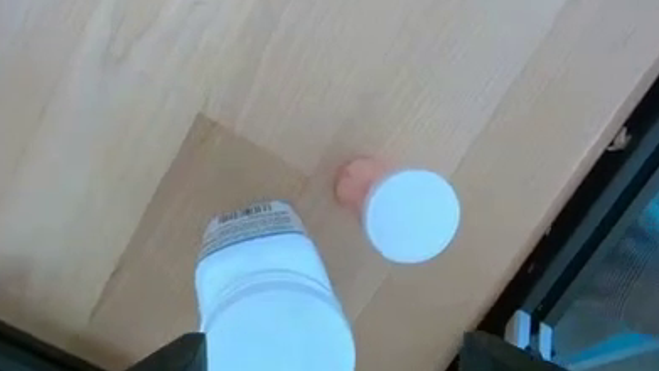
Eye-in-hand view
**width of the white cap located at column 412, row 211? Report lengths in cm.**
I'd put it at 2.6 centimetres.

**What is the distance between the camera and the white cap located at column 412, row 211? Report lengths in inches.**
Looks like 5.8 inches.

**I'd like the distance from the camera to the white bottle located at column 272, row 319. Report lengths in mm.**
I'd say 131 millimetres.

